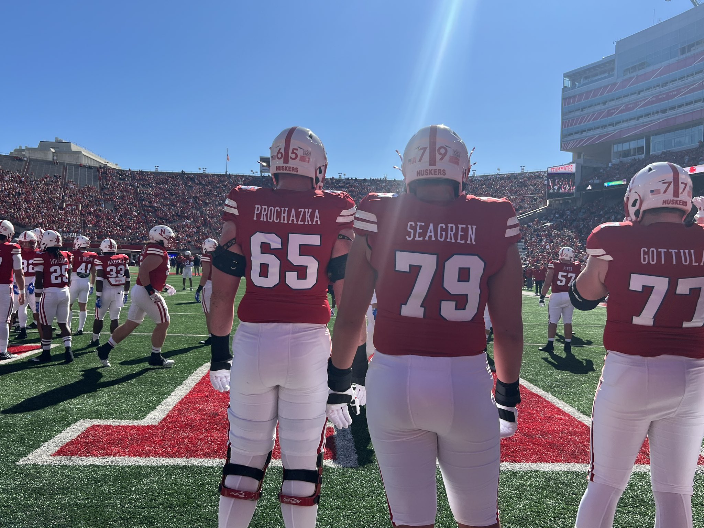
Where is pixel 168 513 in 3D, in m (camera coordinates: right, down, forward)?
(-1.26, 1.71, 2.97)

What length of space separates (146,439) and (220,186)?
2027 inches

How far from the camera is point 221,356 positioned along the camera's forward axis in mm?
2707

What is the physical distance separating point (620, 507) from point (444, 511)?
1.32 metres

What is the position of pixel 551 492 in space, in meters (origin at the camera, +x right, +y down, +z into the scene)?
(1.54, 1.76, 3.34)

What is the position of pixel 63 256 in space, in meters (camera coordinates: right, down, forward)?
(-5.06, -0.13, 7.59)

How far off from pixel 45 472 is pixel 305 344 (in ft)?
9.05

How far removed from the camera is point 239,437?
236 cm

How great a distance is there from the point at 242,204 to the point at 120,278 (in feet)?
23.7

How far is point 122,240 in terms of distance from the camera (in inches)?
1540

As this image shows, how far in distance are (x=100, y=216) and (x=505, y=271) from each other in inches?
1916

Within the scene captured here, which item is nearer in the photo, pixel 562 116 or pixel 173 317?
pixel 173 317

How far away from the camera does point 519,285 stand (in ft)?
5.99

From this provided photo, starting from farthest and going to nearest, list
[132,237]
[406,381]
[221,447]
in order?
[132,237], [221,447], [406,381]

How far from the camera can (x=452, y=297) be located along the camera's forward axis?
1.74 m

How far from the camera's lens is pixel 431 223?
1.74m

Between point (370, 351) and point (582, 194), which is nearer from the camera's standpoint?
point (370, 351)

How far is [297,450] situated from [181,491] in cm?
150

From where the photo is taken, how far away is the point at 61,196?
142 feet

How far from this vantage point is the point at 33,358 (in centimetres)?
695

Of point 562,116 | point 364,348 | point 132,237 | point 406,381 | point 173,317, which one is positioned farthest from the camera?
point 562,116

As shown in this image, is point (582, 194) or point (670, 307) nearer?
point (670, 307)

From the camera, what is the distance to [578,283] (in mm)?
2598
